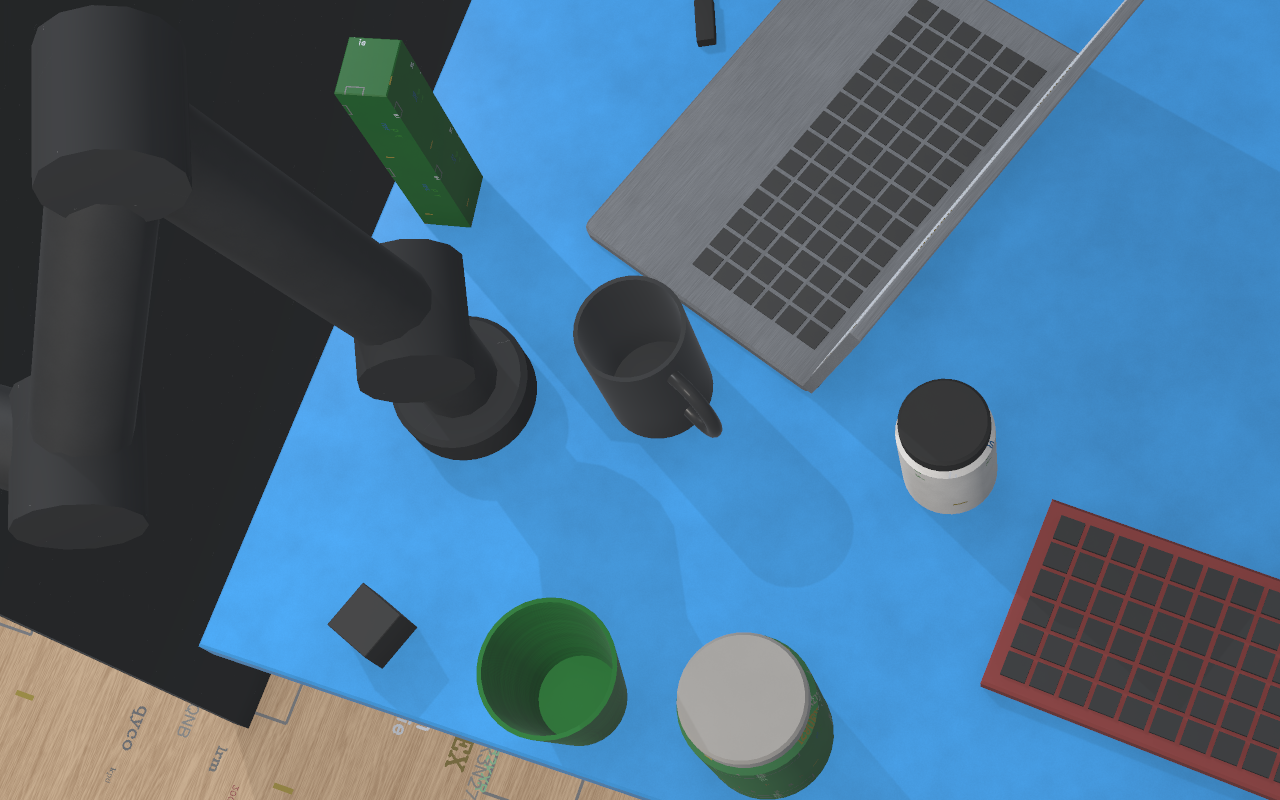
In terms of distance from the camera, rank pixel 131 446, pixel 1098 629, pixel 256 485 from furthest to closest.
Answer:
pixel 256 485, pixel 1098 629, pixel 131 446

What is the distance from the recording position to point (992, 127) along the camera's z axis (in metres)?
1.264

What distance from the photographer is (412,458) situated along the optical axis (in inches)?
50.26

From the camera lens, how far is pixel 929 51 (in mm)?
1295

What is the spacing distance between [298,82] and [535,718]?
0.884 m

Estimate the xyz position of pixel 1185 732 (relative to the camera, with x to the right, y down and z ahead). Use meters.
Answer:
(0.331, 0.202, 1.091)

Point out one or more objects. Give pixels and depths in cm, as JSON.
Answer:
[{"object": "box", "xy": [409, 130], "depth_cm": 119.9}, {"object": "cup", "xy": [552, 674], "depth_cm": 119.6}]

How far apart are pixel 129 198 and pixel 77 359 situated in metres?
0.106

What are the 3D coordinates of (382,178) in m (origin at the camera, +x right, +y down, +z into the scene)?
(-0.293, -0.252, 2.048)

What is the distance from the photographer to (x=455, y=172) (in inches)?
50.76

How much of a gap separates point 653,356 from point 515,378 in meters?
0.099

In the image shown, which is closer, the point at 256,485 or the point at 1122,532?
the point at 1122,532

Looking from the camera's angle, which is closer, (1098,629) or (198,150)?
(198,150)

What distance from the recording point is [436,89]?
1383mm

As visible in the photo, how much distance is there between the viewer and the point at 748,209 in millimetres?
1280

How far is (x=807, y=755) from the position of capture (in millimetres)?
1073

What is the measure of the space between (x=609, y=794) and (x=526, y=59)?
0.916 meters

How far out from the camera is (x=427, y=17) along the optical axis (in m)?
2.052
